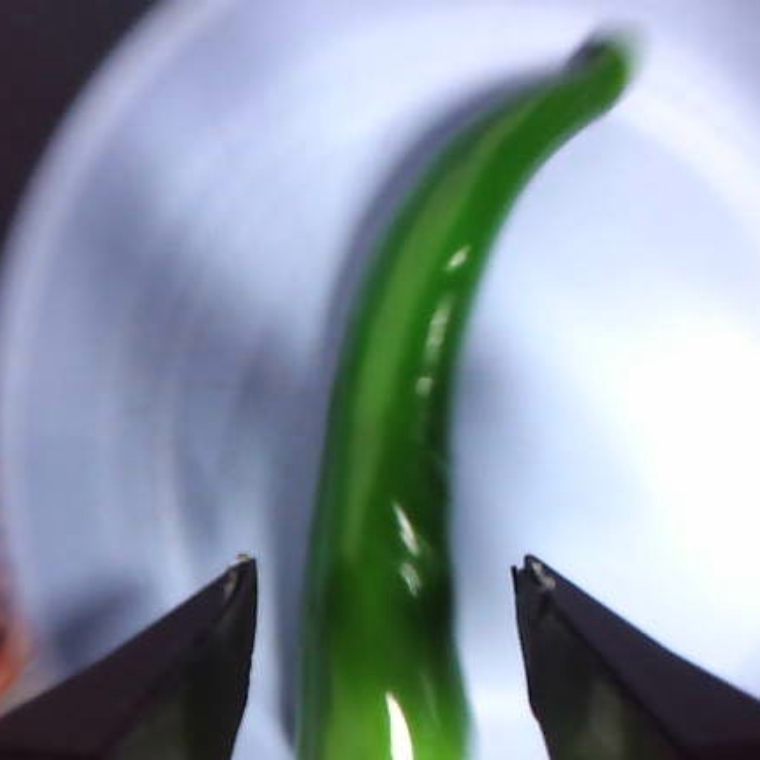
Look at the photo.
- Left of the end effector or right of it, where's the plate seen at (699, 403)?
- Right.
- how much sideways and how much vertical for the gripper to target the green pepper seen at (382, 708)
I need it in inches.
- Left by 0.1 inches, then down by 2.0 inches.
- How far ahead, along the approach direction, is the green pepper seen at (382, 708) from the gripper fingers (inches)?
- 1.3 inches.
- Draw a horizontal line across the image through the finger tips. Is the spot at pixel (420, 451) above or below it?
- Above.
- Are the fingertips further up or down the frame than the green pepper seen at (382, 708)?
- Up.
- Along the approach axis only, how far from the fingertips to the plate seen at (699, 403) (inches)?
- 3.1 inches.
